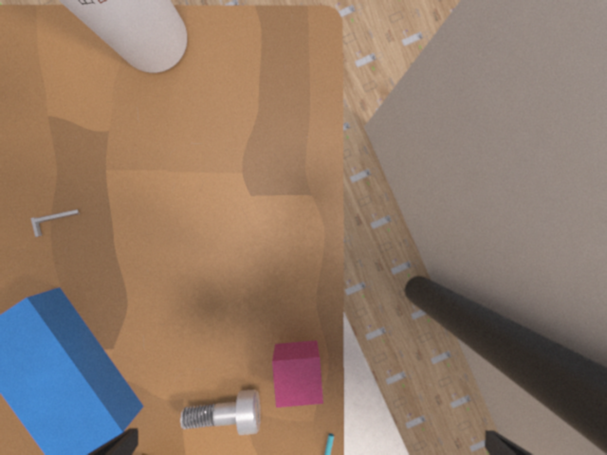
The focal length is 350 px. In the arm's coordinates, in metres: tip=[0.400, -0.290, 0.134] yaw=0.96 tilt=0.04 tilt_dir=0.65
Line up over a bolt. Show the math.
Bolt: pixel (226, 413)
Where the gripper would land: (302, 299)
Gap right in the image ≈ -0.058 m
Gap up in the image ≈ -0.082 m
Image right, in the arm's axes = (cos(yaw), sin(yaw)) = (cos(0.96), sin(0.96)) = (0.574, 0.819)
Image up, in the arm's axes = (-sin(yaw), cos(yaw)) = (-0.819, 0.574)
Move = gap right · image right + gap up · image up = -0.058 · (0.574, 0.819) + (-0.082) · (-0.819, 0.574) = (0.034, -0.095) m
New position = tip + move = (0.400, -0.290) + (0.034, -0.095) = (0.434, -0.385) m
Distance to move = √(0.034² + (-0.095)²) = 0.101 m
Lined up already (within 0.02 m)? 0.101 ≥ 0.02, so no
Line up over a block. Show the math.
Block: pixel (297, 373)
Where the gripper would land: (302, 299)
Gap right in the image ≈ -0.004 m
Gap up in the image ≈ -0.045 m
Image right, in the arm's axes = (cos(yaw), sin(yaw)) = (cos(0.96), sin(0.96)) = (0.574, 0.819)
Image up, in the arm's axes = (-sin(yaw), cos(yaw)) = (-0.819, 0.574)
Move = gap right · image right + gap up · image up = -0.004 · (0.574, 0.819) + (-0.045) · (-0.819, 0.574) = (0.035, -0.029) m
New position = tip + move = (0.400, -0.290) + (0.035, -0.029) = (0.435, -0.319) m
Distance to move = √(0.035² + (-0.029)²) = 0.045 m
Lined up already (within 0.02 m)? 0.045 ≥ 0.02, so no
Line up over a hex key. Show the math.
Hex key: pixel (51, 217)
Where the gripper would land: (302, 299)
Gap right in the image ≈ -0.196 m
Gap up in the image ≈ 0.067 m
Image right, in the arm's axes = (cos(yaw), sin(yaw)) = (cos(0.96), sin(0.96)) = (0.574, 0.819)
Image up, in the arm's axes = (-sin(yaw), cos(yaw)) = (-0.819, 0.574)
Move = gap right · image right + gap up · image up = -0.196 · (0.574, 0.819) + 0.067 · (-0.819, 0.574) = (-0.167, -0.122) m
New position = tip + move = (0.400, -0.290) + (-0.167, -0.122) = (0.233, -0.412) m
Distance to move = √((-0.167)² + (-0.122)²) = 0.207 m
Lined up already (within 0.02 m)? 0.207 ≥ 0.02, so no
